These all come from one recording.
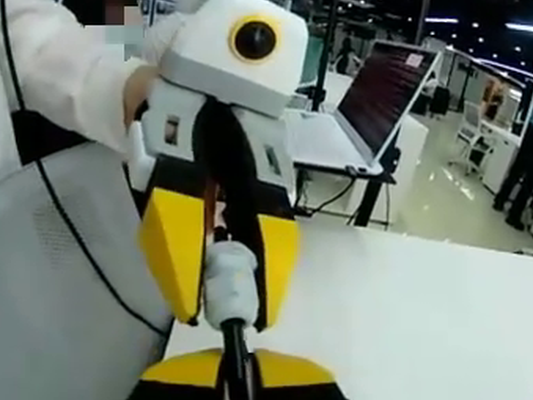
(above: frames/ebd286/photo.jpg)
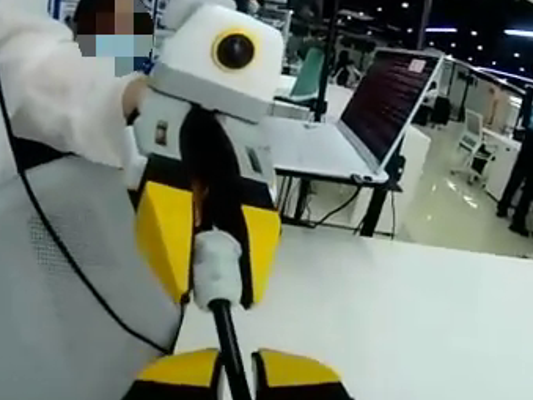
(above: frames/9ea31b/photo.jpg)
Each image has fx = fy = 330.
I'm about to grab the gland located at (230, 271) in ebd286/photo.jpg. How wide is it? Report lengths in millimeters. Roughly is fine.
18 mm
